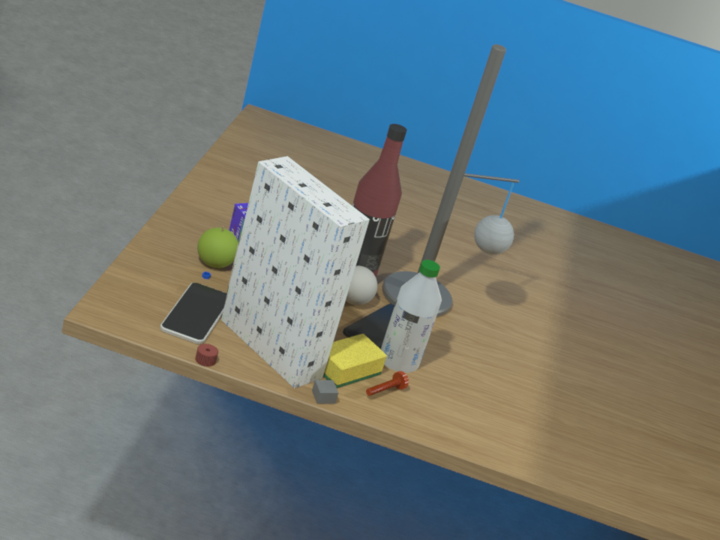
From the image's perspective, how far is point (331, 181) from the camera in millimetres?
2421

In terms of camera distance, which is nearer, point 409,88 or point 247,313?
point 247,313

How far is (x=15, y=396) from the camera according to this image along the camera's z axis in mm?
2665

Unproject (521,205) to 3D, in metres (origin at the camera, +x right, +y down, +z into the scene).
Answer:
(0.341, -0.135, 2.543)

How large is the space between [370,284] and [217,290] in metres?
0.256

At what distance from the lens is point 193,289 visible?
1964 millimetres

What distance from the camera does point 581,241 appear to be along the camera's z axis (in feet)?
8.114

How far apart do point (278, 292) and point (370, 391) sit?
0.680ft

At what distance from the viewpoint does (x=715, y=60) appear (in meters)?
2.361

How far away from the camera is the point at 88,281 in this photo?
309.9 cm

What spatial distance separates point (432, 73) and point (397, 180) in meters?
0.559

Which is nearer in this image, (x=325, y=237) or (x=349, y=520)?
(x=325, y=237)

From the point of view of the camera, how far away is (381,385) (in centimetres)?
185.4

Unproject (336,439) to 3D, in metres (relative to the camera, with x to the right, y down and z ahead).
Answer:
(-0.055, 0.395, 2.819)

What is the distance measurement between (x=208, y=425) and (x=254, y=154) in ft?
2.225

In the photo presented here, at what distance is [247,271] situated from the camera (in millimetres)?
1849

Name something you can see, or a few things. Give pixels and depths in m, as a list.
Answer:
- bolt [396,382]: 1.872 m
- ball [493,235]: 2.001 m

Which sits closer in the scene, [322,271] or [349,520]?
[322,271]
